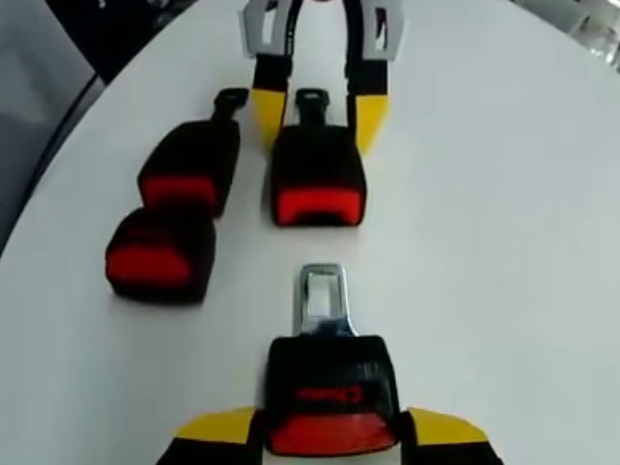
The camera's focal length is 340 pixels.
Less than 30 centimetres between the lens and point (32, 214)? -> Yes
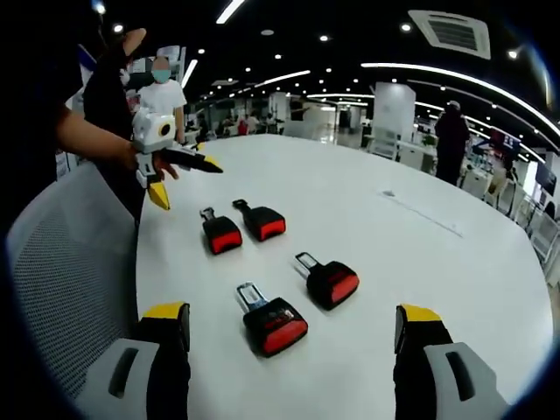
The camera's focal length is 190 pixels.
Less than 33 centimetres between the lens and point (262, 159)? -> No
